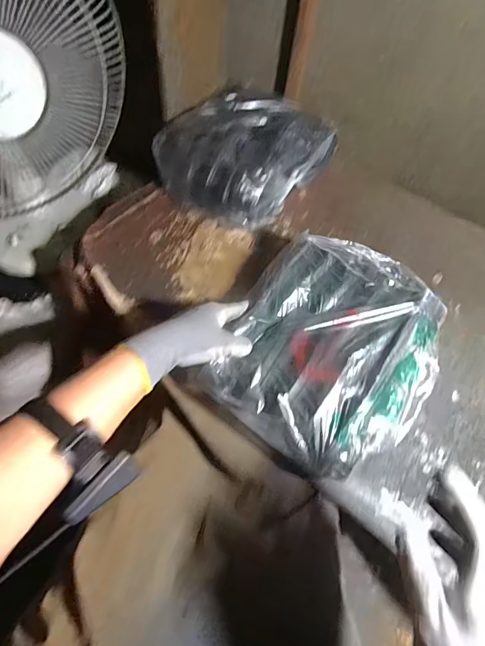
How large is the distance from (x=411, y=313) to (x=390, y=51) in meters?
0.458

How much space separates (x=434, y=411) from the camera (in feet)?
1.761

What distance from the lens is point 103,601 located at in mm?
418

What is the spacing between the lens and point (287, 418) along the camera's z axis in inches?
16.83

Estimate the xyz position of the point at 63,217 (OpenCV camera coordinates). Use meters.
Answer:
(-0.369, -0.216, 0.796)

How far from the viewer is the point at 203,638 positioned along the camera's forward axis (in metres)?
0.419

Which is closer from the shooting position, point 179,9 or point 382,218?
point 179,9

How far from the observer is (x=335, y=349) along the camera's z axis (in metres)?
0.454

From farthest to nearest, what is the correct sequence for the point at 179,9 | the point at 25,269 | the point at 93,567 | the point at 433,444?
the point at 25,269 > the point at 179,9 > the point at 433,444 > the point at 93,567

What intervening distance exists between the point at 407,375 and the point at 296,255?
0.706 feet

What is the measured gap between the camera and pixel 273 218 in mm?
704

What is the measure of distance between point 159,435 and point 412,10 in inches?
28.60

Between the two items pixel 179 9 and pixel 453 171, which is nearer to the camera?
pixel 179 9

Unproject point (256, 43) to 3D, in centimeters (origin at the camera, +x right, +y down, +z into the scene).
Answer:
(2.7, -54.9, 75.8)

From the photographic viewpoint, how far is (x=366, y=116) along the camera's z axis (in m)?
0.702

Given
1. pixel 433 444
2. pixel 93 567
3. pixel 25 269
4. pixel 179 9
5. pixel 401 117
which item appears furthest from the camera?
pixel 25 269

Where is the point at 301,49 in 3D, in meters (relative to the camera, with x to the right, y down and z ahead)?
(0.107, -0.492, 0.695)

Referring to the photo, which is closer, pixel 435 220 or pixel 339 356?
pixel 339 356

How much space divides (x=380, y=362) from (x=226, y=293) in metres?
0.265

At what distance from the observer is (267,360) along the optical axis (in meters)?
0.457

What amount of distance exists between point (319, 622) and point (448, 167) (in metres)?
0.713

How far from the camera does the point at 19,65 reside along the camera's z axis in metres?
0.486

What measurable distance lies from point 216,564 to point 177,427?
174 mm
